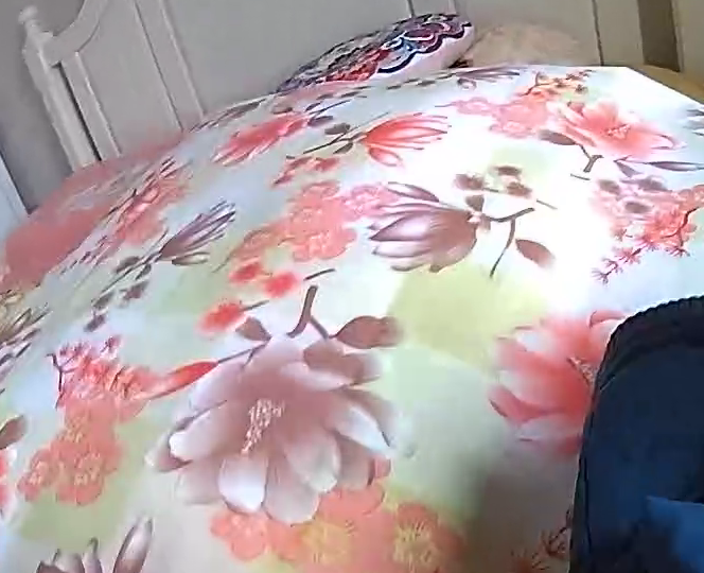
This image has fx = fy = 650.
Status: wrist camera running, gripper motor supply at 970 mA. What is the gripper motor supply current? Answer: The gripper motor supply is at 970 mA.
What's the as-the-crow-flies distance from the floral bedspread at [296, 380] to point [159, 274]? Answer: ~5.2 in
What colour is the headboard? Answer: White
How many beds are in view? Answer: One bed
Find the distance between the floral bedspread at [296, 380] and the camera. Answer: ~8.7 in
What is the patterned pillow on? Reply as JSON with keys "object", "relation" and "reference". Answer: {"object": "patterned pillow", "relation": "on", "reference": "bed"}
